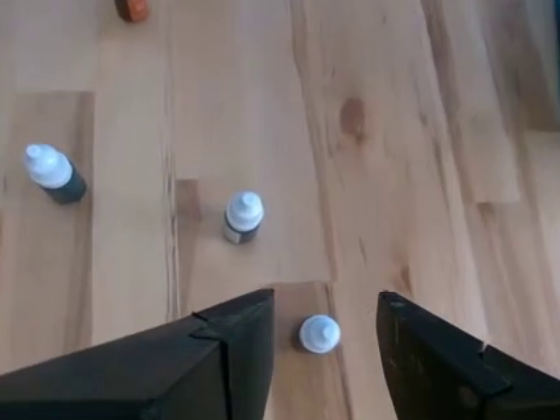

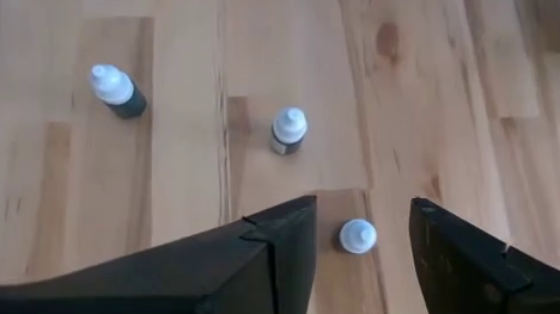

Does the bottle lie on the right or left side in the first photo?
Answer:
left
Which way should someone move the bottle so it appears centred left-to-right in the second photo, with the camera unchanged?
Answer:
right
